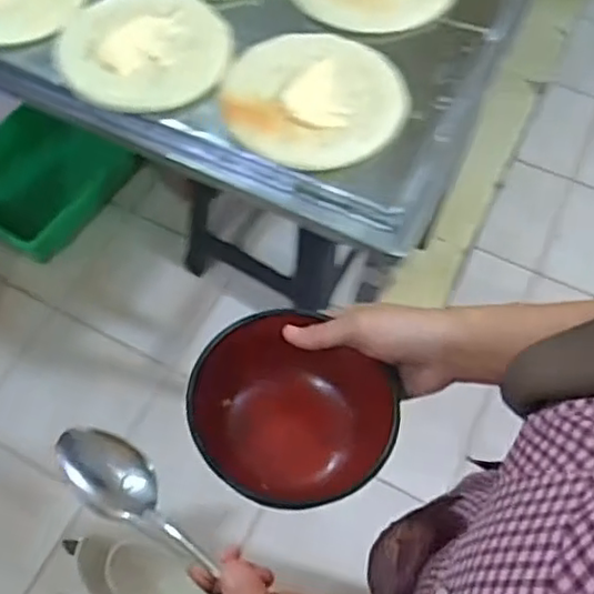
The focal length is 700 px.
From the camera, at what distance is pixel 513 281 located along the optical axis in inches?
65.57

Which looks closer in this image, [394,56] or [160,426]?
[394,56]

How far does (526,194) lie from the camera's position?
173.3 centimetres

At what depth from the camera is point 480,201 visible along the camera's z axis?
1.782 m

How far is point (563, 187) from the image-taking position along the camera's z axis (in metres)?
1.765

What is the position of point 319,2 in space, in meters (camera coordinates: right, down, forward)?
(0.026, -0.368, 0.863)

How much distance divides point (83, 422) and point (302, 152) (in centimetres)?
91.1

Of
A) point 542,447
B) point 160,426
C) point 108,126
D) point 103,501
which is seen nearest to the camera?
point 542,447

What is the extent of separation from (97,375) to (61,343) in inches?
4.35

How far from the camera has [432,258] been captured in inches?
65.54

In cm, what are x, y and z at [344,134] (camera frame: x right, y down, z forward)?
(5.0, -17.7, 75.6)

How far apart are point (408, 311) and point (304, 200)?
11.86 inches

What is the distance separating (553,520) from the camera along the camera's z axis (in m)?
0.249

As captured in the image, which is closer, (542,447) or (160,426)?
(542,447)

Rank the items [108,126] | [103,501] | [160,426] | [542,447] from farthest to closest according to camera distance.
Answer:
[160,426]
[108,126]
[103,501]
[542,447]

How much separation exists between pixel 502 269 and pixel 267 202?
1.020 meters

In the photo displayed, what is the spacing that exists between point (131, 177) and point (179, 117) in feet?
3.019

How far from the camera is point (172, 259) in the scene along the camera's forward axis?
165.4 cm

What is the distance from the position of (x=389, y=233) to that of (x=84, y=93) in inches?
14.91

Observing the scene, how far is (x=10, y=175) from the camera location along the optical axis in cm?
158.4

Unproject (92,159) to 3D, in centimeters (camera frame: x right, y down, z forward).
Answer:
(-49.1, -33.1, 163.0)

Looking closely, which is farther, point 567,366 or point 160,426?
point 160,426

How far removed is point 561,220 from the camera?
1.727 m
